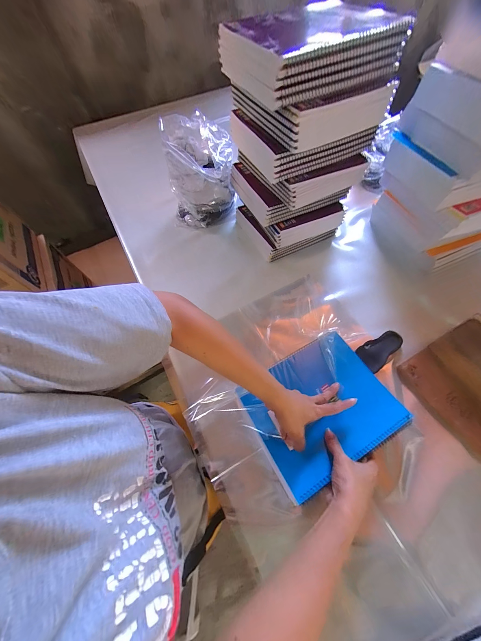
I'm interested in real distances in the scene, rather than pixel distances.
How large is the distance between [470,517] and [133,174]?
4.288ft

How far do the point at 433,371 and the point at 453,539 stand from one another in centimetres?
27.8

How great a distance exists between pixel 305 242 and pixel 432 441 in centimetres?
53.6

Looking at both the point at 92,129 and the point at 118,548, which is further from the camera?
the point at 92,129

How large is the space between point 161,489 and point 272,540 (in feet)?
0.891

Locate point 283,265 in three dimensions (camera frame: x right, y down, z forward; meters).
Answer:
(0.123, -0.160, 0.655)

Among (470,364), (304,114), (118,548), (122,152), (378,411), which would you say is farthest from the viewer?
(122,152)

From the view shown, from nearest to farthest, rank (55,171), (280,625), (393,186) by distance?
(280,625)
(393,186)
(55,171)

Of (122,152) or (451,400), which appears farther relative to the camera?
(122,152)

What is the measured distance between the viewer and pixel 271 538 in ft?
1.259

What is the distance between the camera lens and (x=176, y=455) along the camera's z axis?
0.397 meters

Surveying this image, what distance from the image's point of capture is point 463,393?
45.6 centimetres

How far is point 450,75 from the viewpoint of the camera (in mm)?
420

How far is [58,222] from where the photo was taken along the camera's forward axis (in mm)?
1295

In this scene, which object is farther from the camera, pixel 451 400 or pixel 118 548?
pixel 451 400

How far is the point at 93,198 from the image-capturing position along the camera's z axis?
51.80 inches

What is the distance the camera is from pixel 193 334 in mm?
284

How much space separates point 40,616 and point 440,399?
60.6cm

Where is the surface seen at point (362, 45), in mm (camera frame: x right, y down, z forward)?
(186, -421, 348)

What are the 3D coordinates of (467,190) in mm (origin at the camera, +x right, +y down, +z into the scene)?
(467, -267, 468)

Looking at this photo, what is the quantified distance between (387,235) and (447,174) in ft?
0.648

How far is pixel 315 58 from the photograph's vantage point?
33.2cm

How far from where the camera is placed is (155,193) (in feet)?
2.718
